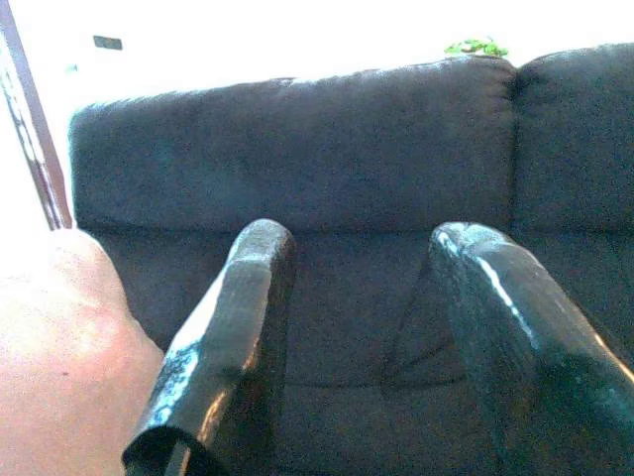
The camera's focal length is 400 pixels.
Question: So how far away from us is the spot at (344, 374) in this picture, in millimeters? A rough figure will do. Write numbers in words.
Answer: four hundred eighty-three millimetres

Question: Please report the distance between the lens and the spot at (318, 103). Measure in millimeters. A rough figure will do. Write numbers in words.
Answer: four hundred eighty-six millimetres

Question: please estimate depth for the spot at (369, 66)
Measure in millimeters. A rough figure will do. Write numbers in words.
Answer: four hundred ninety-nine millimetres

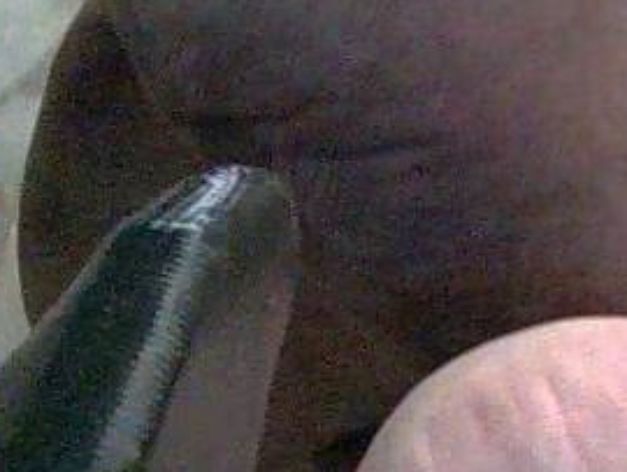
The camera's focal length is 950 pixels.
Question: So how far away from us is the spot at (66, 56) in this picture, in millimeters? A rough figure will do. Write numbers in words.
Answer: three hundred fifty-eight millimetres

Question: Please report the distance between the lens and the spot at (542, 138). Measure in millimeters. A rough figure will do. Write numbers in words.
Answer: two hundred fifty-five millimetres

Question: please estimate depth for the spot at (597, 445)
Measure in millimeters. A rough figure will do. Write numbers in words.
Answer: two hundred nine millimetres

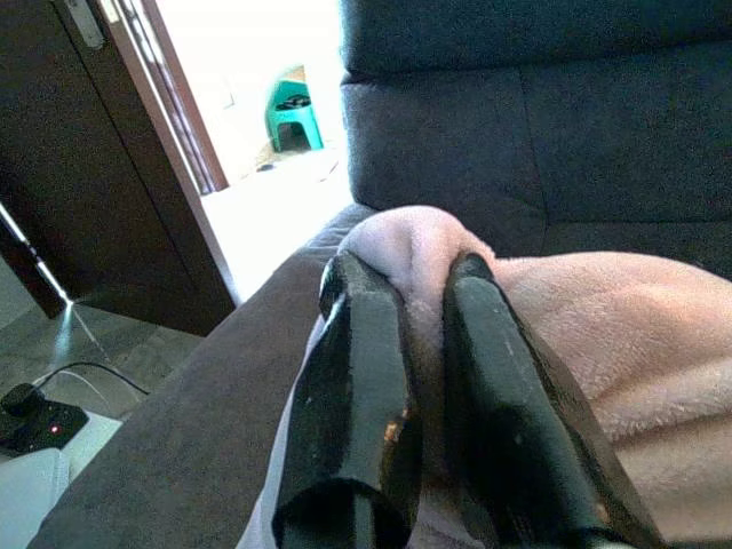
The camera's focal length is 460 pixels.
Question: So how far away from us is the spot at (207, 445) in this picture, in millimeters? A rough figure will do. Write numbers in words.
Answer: three hundred sixty-five millimetres

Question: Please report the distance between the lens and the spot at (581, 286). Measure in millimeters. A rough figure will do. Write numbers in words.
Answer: eighty-nine millimetres

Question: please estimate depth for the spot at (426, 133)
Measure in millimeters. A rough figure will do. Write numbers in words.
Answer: six hundred six millimetres

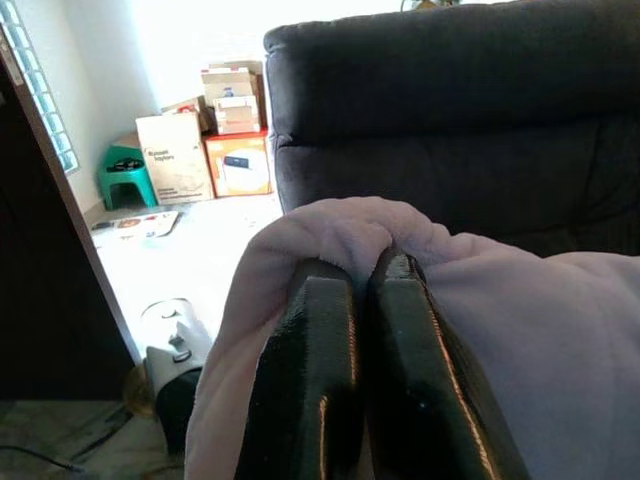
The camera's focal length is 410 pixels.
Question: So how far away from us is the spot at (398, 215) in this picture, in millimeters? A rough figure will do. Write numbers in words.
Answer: one hundred seven millimetres

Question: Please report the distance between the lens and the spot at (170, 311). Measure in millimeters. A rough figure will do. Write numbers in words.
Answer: one thousand one hundred eighty-three millimetres

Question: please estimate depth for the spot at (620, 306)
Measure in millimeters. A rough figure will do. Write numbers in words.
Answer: one hundred three millimetres

